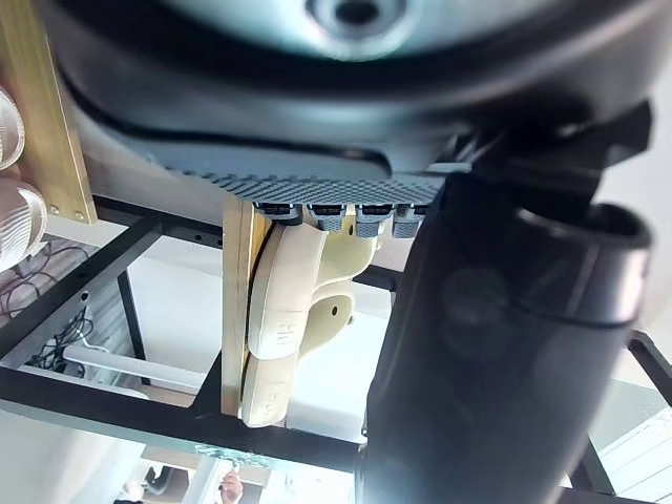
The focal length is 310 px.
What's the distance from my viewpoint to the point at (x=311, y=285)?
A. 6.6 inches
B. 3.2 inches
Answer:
A
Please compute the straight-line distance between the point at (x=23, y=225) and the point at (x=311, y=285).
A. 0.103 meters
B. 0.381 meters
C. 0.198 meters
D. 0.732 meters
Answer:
B
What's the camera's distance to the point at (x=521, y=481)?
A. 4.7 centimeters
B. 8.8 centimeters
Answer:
A
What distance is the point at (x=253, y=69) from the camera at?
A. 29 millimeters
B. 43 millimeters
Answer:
B
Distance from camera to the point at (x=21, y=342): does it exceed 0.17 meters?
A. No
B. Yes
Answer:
B
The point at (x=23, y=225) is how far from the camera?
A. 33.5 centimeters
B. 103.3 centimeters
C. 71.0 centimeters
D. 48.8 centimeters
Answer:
A
